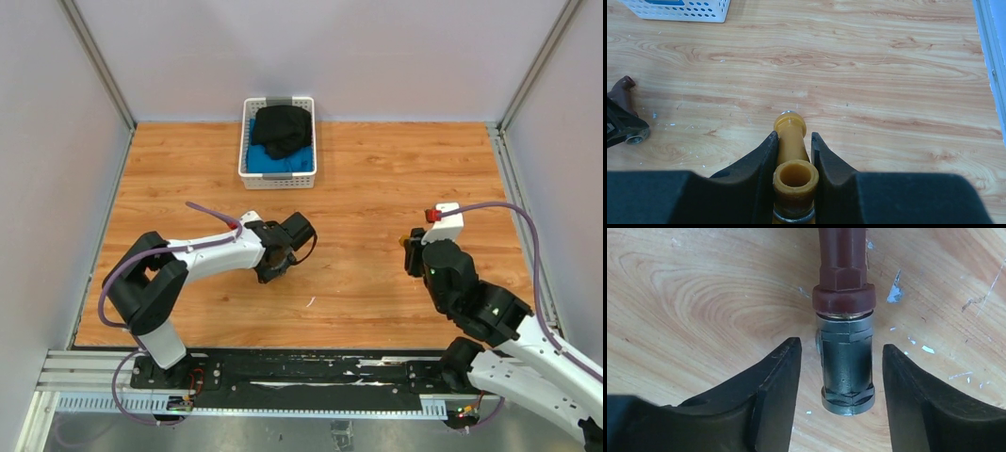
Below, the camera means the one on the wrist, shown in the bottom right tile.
### Tell me whether the jaws would still fall short of the brown faucet located at (x=841, y=246) once pushed 30 mm along their axis. True or false?
False

